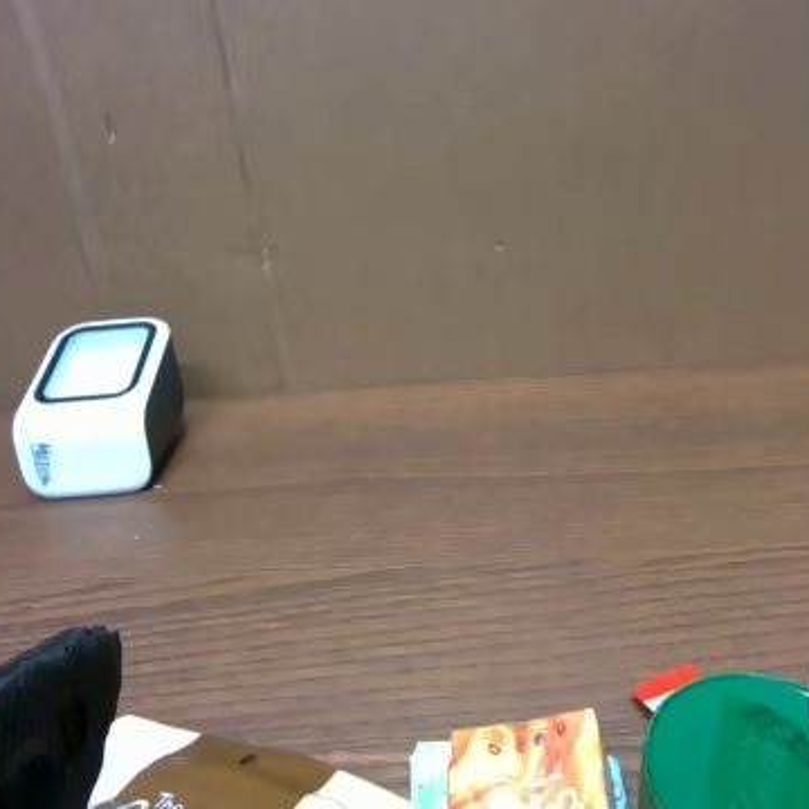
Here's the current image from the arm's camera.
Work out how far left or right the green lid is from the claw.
Right 7.2 centimetres.
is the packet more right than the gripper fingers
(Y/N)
Y.
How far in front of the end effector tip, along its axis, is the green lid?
Roughly 7.2 centimetres.
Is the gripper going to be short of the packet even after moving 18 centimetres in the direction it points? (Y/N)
N.
